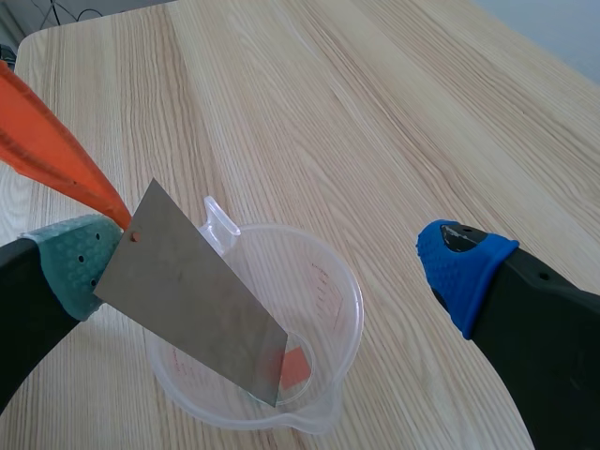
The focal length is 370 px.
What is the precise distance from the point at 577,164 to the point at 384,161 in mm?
163

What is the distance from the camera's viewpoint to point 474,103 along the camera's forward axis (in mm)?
364

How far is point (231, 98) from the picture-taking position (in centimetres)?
39.3

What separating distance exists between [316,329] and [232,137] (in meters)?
0.207

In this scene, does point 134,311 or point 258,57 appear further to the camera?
point 258,57

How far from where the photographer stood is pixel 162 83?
0.418 meters

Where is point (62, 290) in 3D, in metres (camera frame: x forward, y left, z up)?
(0.089, 0.060, -0.016)

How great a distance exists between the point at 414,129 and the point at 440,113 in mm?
36

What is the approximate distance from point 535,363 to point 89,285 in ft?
0.356

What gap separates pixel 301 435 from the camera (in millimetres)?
205

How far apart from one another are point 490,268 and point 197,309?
94 mm

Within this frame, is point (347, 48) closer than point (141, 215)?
No

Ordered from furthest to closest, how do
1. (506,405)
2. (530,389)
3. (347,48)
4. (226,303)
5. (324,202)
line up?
(347,48), (324,202), (506,405), (226,303), (530,389)

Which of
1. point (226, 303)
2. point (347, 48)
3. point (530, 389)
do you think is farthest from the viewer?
point (347, 48)

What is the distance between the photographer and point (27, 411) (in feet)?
0.723

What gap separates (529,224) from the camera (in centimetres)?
27.7

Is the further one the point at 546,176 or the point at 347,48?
the point at 347,48

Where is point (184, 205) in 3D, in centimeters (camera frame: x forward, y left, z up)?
(30.9, 10.2, 1.5)

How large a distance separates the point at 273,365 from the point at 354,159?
0.634ft

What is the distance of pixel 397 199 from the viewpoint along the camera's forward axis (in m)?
0.299

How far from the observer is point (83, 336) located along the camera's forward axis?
24.6cm

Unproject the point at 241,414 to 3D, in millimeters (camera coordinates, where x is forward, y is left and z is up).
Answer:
(213, 38, -112)

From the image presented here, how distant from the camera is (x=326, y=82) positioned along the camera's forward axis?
40.0cm
